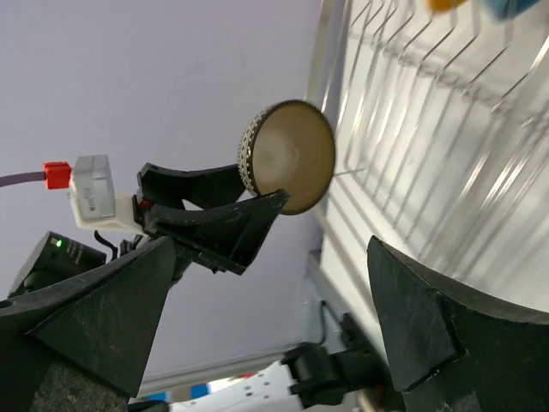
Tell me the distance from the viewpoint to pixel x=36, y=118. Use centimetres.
54.1 centimetres
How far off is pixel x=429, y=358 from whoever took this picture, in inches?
3.4 inches
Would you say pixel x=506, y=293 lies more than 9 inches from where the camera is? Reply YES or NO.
YES
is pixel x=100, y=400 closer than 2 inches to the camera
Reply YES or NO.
NO
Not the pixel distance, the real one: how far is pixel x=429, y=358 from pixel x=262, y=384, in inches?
19.0 inches
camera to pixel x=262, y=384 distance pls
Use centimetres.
50.4 centimetres
